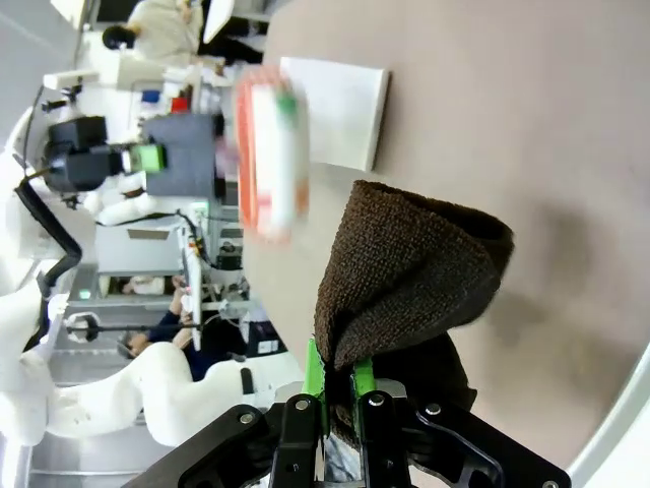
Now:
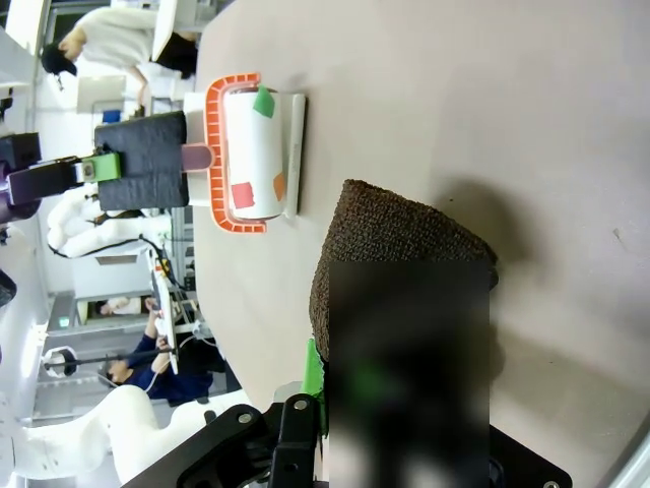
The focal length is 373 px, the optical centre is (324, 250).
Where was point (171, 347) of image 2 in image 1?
[195, 323]
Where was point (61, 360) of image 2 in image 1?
[84, 325]
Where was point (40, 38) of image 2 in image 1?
[84, 12]
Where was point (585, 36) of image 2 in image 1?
[613, 39]
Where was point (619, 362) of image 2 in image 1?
[639, 265]
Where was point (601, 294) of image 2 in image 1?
[624, 214]
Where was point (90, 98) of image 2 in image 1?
[131, 76]
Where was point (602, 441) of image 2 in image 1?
[632, 333]
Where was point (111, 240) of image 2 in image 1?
[147, 212]
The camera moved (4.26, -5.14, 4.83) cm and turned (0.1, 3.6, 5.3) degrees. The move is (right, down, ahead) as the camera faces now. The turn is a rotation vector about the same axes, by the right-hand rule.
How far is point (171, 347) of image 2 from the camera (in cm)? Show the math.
Match in image 1: (195, 323)
Lens distortion: too large to triangulate
Estimated depth ≈ 201.4 cm
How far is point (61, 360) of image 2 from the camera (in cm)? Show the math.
Match in image 1: (84, 325)
Lens distortion: too large to triangulate
Estimated depth ≈ 167.6 cm
